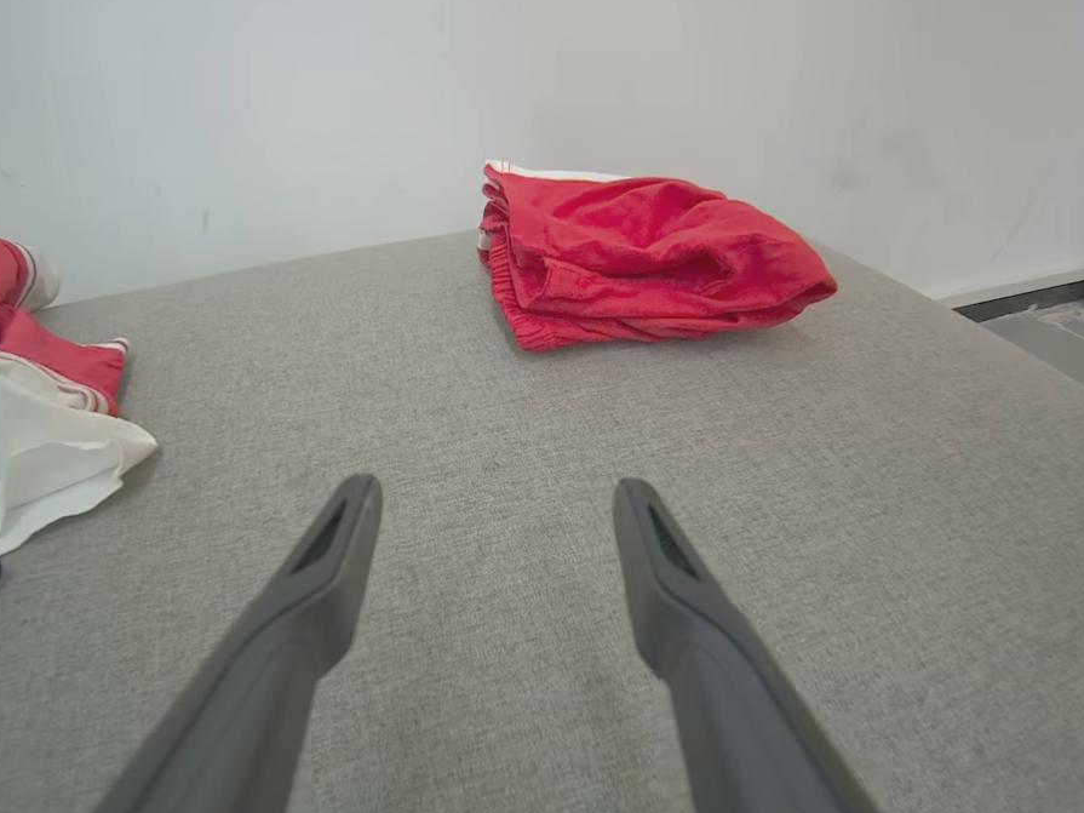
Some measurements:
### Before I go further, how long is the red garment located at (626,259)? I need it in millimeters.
Approx. 162 mm

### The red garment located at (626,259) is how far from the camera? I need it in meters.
Approx. 0.264 m

